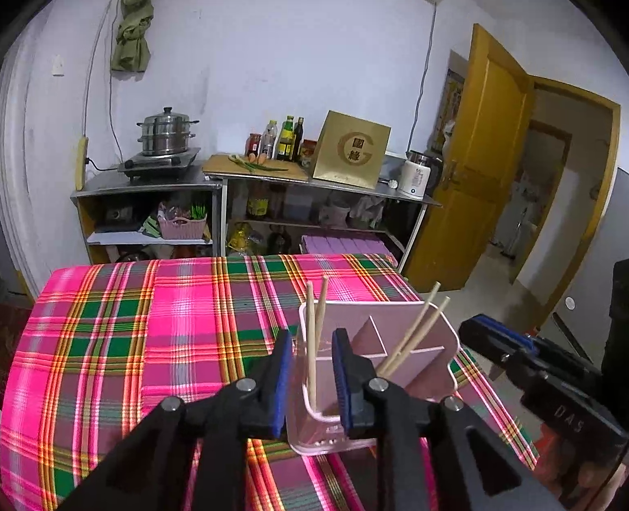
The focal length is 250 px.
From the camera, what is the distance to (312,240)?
4.675ft

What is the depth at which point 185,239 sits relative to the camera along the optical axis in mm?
1003

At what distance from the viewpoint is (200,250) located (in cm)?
118.7

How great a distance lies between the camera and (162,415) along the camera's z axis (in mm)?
55

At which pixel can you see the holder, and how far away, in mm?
[395,318], 239 mm

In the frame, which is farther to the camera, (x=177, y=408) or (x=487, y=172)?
(x=487, y=172)

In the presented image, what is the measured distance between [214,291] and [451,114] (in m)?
1.62

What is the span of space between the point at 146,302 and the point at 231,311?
0.14 m

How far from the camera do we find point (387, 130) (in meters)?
0.97

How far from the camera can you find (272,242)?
1544mm

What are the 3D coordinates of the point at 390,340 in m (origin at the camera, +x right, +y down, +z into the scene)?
(0.084, 0.093, 0.255)

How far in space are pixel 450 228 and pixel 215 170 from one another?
1.41 m

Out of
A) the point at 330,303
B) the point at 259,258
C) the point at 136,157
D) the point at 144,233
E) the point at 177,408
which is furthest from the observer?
the point at 144,233

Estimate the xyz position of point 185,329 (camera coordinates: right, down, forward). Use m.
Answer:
(-0.182, 0.103, 0.308)

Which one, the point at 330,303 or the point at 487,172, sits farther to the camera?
the point at 487,172

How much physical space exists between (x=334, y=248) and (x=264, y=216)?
43.5cm

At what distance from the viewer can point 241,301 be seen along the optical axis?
38.5 centimetres

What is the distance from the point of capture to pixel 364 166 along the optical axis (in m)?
1.05
